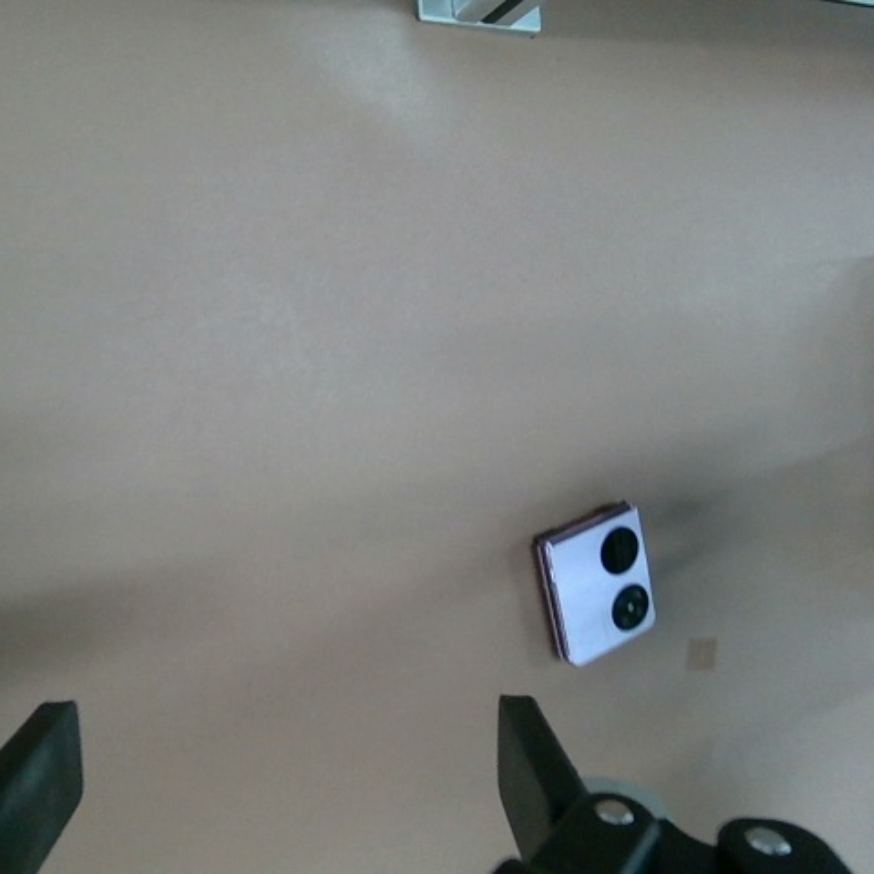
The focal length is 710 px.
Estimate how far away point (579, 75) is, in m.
0.42
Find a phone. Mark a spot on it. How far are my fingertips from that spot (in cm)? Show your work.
Where the fingertips would meet: pixel (292, 711), depth ≈ 16.4 cm
Phone: pixel (596, 583), depth ≈ 44.2 cm
Forward = object depth − fingertip depth = 44.2 − 16.4 = 27.8 cm
Right of the fingertips ≈ 17.3 cm
Down from the fingertips ≈ 2.5 cm
Distance = √(forward² + right² + down²) = √(27.8² + 17.3² + 2.5²) = 32.8 cm
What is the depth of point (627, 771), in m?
0.49
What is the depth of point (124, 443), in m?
0.34
